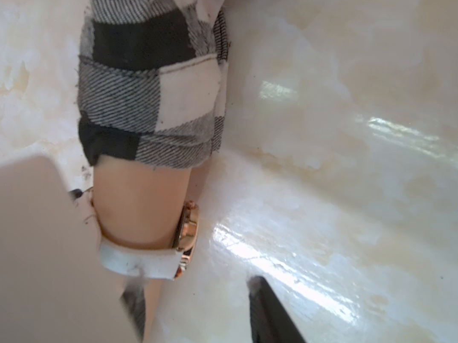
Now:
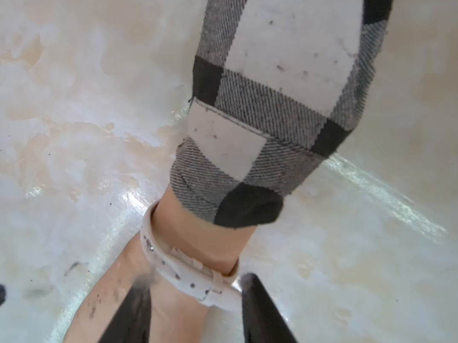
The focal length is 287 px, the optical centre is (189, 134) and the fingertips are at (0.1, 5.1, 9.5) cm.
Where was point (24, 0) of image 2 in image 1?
[6, 32]
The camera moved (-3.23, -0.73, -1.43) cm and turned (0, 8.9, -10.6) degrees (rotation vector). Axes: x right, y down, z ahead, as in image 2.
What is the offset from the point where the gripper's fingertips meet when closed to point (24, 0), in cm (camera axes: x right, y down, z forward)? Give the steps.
In image 1: (6, 32)
Lens distortion: small
With the camera's turn undone = (6, 32) rotated by (0, -8.9, 10.6) degrees = (-38, -20)
Shift in x = -38 - 24 = -62 px
Pixels from centre = -38 - 189 = -227 px
Depth = (focal length · move right - pixels from centre · move ahead) / shift = (287 · (-3.23) - (-227) · (-1.43)) / (-62) = (-927.01 - 324.61) / (-62) = -1251.62 / (-62) = 20.2 cm
Right of the camera ≈ -11.6 cm
Down from the camera ≈ -8.8 cm
From the fingertips = (right, down, depth) - fingertips = (-11.6, -8.8, 20.2) - (0.1, 5.1, 9.5) = (-11.7, -13.9, 10.7) cm
Between the fingers? no
